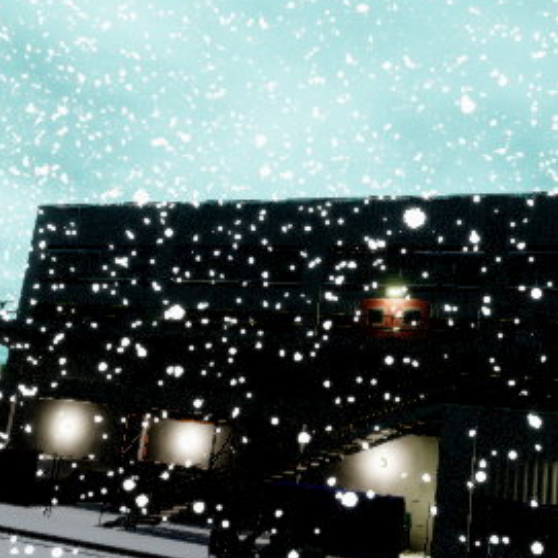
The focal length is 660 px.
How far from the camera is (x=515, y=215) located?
90.8 feet

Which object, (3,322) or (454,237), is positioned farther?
(3,322)

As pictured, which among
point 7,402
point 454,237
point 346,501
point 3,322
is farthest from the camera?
point 7,402

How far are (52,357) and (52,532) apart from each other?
17.0 m

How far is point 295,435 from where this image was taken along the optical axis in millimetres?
28127

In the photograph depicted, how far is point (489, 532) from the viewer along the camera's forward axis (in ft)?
56.5

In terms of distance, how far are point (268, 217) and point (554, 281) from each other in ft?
43.9

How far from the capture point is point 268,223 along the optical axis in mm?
32048

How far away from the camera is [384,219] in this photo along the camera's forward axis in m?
29.2

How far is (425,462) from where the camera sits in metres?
26.0

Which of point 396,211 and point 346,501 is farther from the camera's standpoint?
point 396,211

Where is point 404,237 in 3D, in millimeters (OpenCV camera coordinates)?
(5643, -1729, 29241)

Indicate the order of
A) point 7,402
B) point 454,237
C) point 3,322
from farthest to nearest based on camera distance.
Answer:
1. point 7,402
2. point 3,322
3. point 454,237

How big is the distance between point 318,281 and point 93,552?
16068 millimetres

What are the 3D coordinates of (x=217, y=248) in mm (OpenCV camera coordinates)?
(-2927, -1382, 32690)

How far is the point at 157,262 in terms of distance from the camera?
3351 cm

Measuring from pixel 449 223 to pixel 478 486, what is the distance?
13.9m

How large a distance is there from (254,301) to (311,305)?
2981 mm

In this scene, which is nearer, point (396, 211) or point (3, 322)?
point (396, 211)

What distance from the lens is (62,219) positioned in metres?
36.9

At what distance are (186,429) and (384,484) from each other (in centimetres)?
965

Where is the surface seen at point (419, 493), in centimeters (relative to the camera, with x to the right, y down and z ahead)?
(570, 870, 2568)

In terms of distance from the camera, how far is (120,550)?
17308 millimetres
